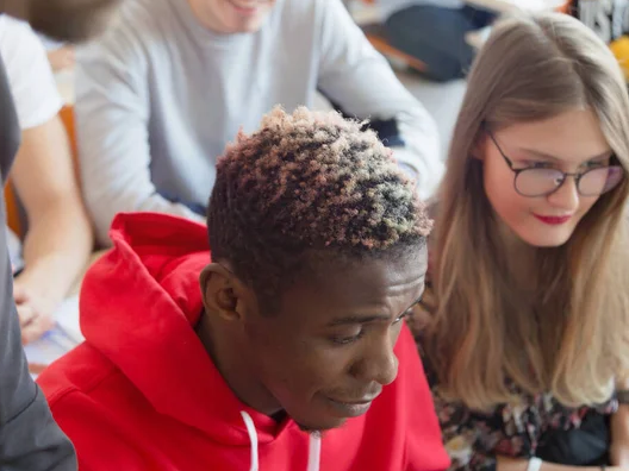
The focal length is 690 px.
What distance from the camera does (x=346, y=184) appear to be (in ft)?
2.09

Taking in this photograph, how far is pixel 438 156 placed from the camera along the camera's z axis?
5.28 feet

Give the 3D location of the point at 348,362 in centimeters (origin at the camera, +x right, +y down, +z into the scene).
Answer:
(3, 13, 70)

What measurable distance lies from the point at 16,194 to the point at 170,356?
762 millimetres

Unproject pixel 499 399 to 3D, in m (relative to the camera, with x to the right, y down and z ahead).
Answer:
(0.32, 0.28, 1.19)

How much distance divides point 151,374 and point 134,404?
5 centimetres

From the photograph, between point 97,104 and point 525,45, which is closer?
point 525,45

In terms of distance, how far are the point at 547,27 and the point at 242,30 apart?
1.99ft

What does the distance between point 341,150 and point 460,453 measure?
0.75m

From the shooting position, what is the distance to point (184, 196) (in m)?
1.51

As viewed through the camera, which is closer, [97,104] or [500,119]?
[500,119]

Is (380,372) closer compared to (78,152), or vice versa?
(380,372)

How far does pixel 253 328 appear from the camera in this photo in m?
0.72

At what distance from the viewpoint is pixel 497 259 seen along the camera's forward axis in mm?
1215

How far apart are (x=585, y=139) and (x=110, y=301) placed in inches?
28.2

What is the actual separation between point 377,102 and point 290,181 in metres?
0.98

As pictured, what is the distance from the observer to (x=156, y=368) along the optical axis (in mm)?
768

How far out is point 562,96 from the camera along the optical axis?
3.36 feet

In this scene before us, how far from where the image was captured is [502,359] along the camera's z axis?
1201 millimetres

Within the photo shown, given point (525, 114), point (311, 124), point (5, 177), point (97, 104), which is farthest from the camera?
point (97, 104)

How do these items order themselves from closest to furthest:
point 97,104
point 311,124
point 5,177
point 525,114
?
point 5,177, point 311,124, point 525,114, point 97,104

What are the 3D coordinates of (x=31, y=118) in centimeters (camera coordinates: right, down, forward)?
(-53, -22, 128)

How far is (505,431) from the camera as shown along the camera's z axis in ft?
4.03
